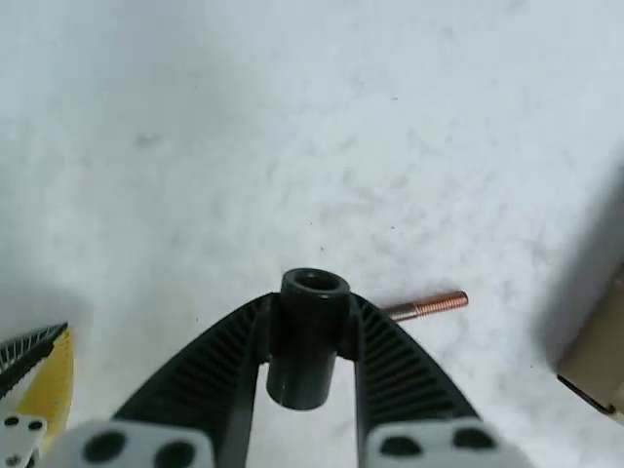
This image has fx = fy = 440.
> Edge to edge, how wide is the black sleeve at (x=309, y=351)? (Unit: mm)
Roughly 20 mm.
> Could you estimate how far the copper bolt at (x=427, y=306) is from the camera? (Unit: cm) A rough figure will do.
Close to 24 cm.
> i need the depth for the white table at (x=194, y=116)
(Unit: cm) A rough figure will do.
Maybe 25 cm.
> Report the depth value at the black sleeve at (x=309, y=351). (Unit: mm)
Close to 123 mm.
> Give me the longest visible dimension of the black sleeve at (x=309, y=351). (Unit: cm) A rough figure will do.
Roughly 4 cm at its longest.
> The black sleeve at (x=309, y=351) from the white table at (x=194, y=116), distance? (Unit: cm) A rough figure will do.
Best guess: 17 cm.
